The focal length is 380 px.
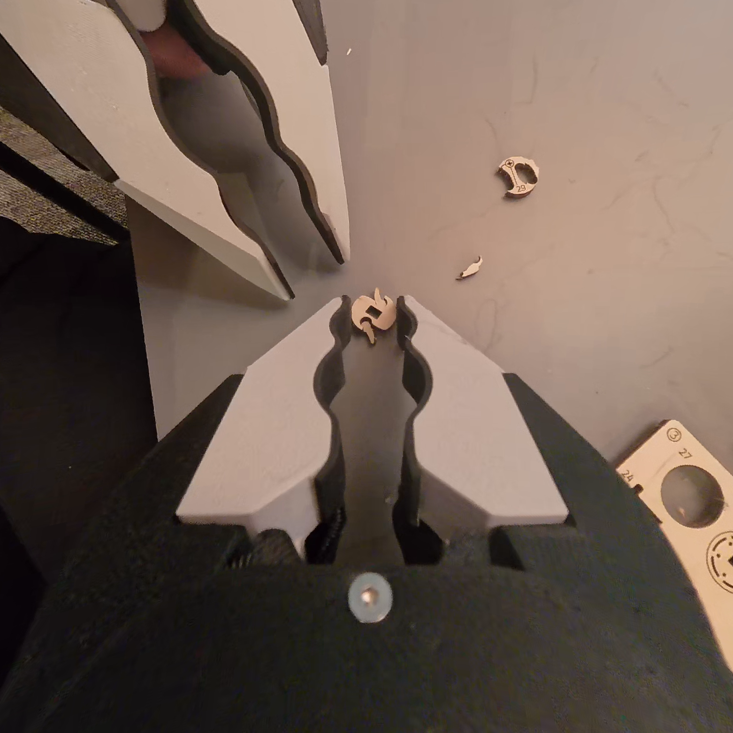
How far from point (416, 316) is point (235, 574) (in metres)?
0.08

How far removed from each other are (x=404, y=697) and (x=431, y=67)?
21.6cm

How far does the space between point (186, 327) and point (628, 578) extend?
6.25 inches

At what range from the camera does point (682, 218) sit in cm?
15.4

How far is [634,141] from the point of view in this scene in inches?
6.22

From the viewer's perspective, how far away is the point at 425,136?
0.16m

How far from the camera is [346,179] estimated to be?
0.16 m

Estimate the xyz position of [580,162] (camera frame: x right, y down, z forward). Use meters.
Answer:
(0.095, -0.091, 0.158)

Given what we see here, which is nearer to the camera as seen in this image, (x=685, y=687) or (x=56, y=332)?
(x=685, y=687)

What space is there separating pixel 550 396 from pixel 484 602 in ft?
0.38

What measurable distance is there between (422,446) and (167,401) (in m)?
0.12

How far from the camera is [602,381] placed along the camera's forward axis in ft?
0.49

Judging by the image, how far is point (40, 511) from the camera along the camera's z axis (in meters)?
0.15

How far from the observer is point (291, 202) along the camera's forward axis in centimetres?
16.2

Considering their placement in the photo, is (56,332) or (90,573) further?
(56,332)

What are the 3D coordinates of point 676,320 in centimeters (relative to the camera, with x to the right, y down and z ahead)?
(12.6, -2.0, 15.0)

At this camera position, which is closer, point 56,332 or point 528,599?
point 528,599

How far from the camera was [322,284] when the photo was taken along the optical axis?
15.8 centimetres

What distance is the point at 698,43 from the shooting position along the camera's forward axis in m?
0.16

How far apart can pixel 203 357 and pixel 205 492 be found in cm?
9.9

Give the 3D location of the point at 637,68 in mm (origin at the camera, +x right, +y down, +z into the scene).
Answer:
(126, -139, 161)
